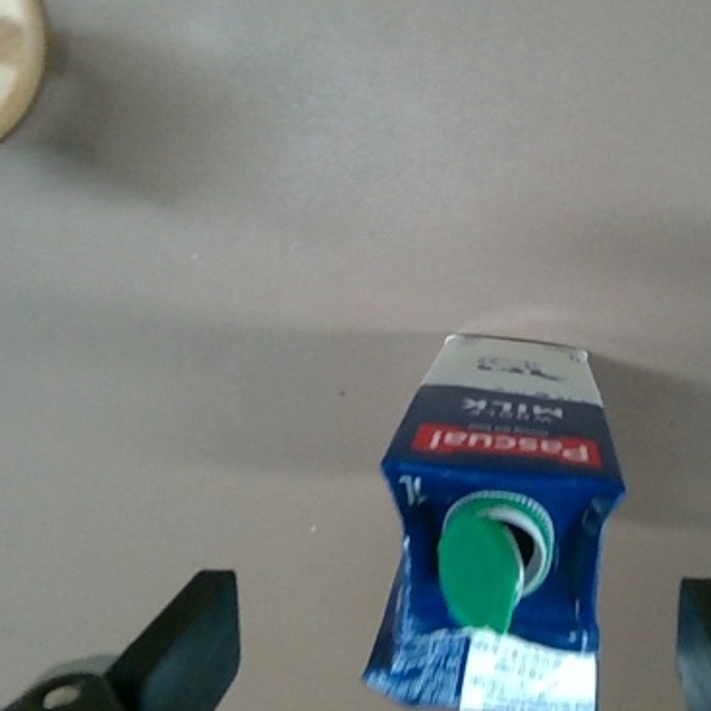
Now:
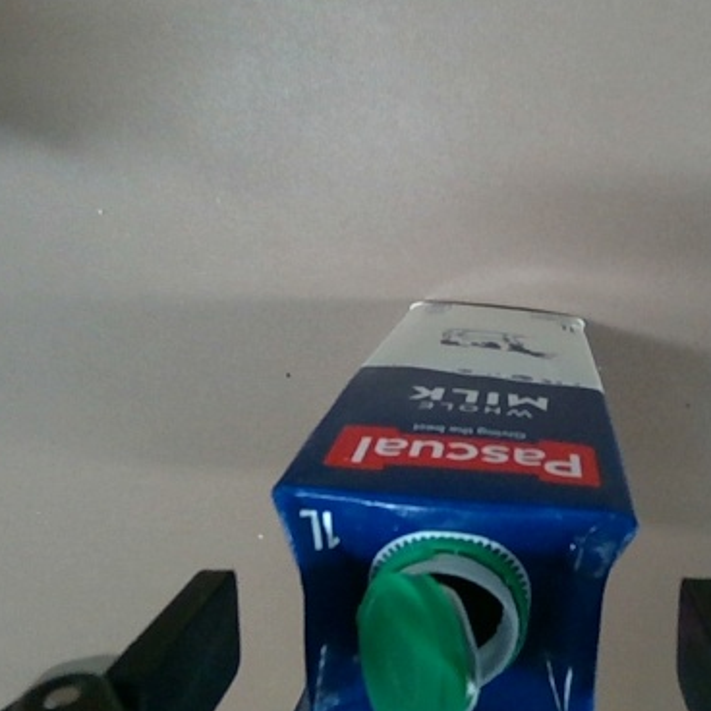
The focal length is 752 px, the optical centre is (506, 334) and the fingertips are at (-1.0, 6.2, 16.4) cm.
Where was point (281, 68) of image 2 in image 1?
[348, 146]
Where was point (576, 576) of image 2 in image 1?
[585, 525]
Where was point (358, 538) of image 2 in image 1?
[438, 496]
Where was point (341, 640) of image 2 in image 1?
[425, 565]
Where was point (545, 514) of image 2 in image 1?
[565, 483]
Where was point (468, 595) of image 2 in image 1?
[514, 531]
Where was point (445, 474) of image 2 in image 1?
[494, 457]
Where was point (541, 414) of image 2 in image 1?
[558, 420]
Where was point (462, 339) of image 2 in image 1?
[494, 365]
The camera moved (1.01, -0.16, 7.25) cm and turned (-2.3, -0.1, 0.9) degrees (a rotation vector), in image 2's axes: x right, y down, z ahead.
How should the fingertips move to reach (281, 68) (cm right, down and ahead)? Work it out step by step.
Match in image 1: (348, 146)
Lens distortion: small
With the camera's turn undone = (348, 146) rotated by (2.3, 0.1, -0.9) degrees = (344, 116)
Disparity in x = 344 - 281 = 63 px
Pixels from centre = 344 - 506 = -162 px
Depth = (focal length × move right - pixels from centre × move ahead) / disparity = (752 × 1.01 - (-162) × 7.25) / 63 = (759.52 - (-1174.5)) / 63 = 1934.02 / 63 = 30.7 cm
Right of the camera = (x - centre x) × depth / focal length = (281 - 506) × 30.7 / 752 = -9.2 cm
Down from the camera = (y - centre y) × depth / focal length = (68 - 334) × 30.7 / 752 = -10.9 cm
From the fingertips = (right, down, depth) - fingertips = (-9.2, -10.9, 30.7) - (-1.0, 6.2, 16.4) = (-8.2, -17.1, 14.3) cm
Would closing now pinch that exact spot? no
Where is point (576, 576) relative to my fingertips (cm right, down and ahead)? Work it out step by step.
Match in image 1: (585, 525)
Lens distortion: small
With the camera's turn undone = (585, 525) rotated by (2.3, 0.1, -0.9) degrees = (588, 492)
Disparity in y = 492 - 576 = -84 px
Pixels from centre = 492 - 334 = 158 px
Depth = (focal length × move down - pixels from centre × move ahead) / disparity = (752 × (-0.16) - 158 × 7.25) / (-84) = (-120.32 - 1145.5) / (-84) = -1265.82 / (-84) = 15.1 cm
Right of the camera = (x - centre x) × depth / focal length = (576 - 506) × 15.1 / 752 = 1.4 cm
Down from the camera = (y - centre y) × depth / focal length = (576 - 334) × 15.1 / 752 = 4.9 cm
From the fingertips = (right, down, depth) - fingertips = (1.4, 4.9, 15.1) - (-1.0, 6.2, 16.4) = (2.4, -1.3, -1.3) cm
Would closing now pinch that exact spot? maybe
